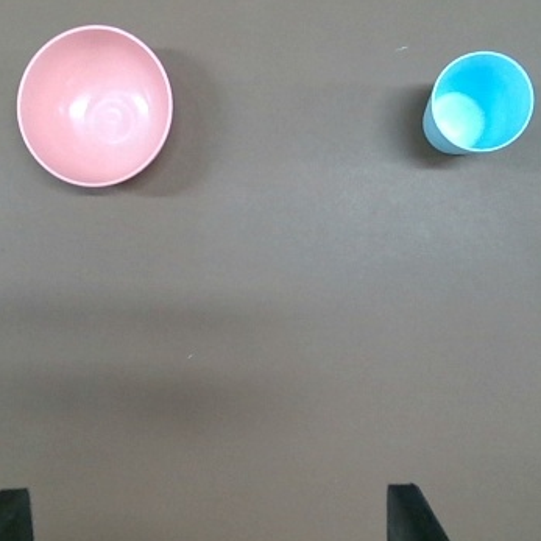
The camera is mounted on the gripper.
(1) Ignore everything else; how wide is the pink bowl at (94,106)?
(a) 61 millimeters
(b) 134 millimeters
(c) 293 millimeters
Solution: (b) 134 millimeters
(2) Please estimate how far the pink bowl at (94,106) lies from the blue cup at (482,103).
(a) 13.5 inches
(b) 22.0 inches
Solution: (a) 13.5 inches
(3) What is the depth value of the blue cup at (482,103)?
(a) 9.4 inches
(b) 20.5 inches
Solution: (b) 20.5 inches
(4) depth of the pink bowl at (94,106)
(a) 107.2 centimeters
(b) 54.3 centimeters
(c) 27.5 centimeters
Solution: (b) 54.3 centimeters
